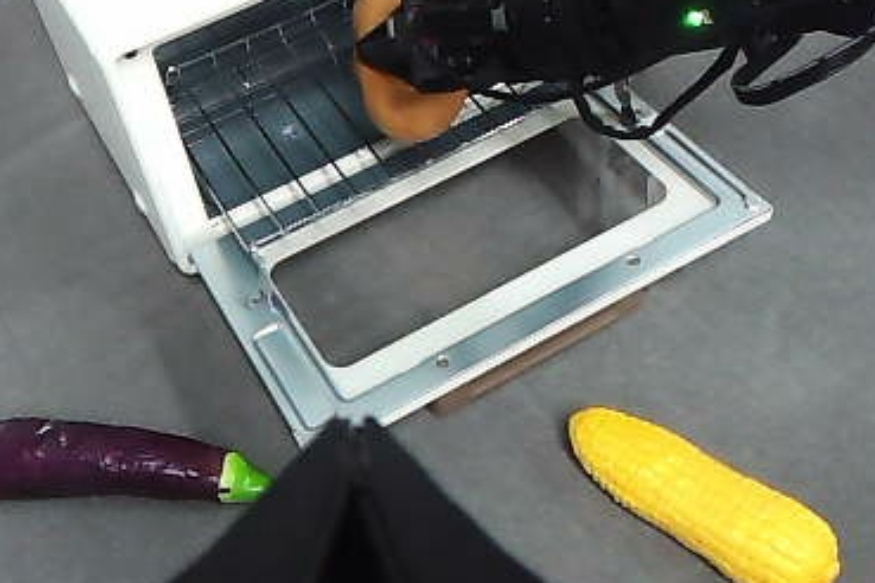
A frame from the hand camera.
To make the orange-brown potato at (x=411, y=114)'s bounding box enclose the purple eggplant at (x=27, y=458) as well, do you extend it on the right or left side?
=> left
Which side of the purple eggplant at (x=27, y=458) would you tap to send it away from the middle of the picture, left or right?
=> right
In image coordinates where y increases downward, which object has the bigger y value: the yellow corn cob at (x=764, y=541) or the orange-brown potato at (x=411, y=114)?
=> the yellow corn cob
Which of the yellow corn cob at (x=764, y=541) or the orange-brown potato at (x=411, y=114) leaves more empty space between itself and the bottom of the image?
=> the orange-brown potato
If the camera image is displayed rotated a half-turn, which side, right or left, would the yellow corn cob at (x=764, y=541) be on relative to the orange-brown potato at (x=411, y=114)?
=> left
